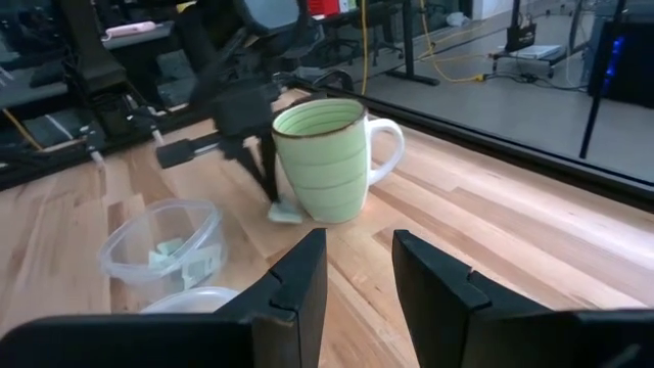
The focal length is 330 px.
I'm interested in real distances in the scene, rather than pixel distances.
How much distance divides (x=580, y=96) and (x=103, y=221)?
325.6 cm

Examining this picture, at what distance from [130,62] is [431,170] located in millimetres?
1064

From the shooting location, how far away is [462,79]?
3308mm

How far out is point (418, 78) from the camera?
3525 mm

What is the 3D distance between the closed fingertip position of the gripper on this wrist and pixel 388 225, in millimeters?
212

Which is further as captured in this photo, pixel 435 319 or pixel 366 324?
pixel 366 324

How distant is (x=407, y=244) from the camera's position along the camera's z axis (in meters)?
0.091

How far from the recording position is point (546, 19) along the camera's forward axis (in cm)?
395.2

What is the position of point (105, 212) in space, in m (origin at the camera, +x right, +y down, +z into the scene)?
(-0.299, 0.035, 0.431)

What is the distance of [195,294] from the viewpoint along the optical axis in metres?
0.207

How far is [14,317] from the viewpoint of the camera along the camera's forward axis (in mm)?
295

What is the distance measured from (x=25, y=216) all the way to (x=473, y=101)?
303.6 cm

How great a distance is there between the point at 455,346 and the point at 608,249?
10.34 inches

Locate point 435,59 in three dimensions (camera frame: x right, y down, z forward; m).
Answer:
(1.253, -1.529, 4.011)

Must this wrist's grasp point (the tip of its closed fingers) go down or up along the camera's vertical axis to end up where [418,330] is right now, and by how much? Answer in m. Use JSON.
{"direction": "down", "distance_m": 0.018}

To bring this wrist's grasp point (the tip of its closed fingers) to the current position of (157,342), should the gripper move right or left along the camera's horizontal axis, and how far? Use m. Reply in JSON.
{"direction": "left", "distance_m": 0.030}

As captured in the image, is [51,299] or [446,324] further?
[51,299]

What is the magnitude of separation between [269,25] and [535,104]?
2.947 metres

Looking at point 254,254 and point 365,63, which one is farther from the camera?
point 365,63

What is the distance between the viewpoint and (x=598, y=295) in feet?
0.721

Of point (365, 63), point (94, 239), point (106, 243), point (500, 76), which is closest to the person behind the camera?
point (106, 243)

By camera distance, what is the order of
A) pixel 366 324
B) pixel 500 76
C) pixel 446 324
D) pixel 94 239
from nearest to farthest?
pixel 446 324 < pixel 366 324 < pixel 94 239 < pixel 500 76

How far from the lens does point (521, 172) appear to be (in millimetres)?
349

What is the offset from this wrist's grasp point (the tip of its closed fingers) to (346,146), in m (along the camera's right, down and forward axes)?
(0.002, -0.052, 0.176)

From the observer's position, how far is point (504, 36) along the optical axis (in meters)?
4.101

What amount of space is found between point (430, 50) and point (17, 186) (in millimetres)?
4394

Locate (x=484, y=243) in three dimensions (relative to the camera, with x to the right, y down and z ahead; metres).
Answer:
(0.127, 0.049, 0.276)
